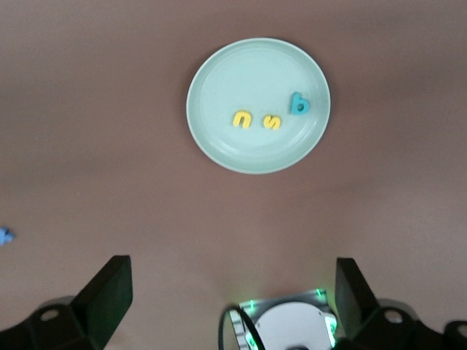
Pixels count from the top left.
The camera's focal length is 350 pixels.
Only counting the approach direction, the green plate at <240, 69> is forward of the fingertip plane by 0.324 meters.
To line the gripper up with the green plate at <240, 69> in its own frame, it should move 0.013 meters to the left and 0.116 meters up.
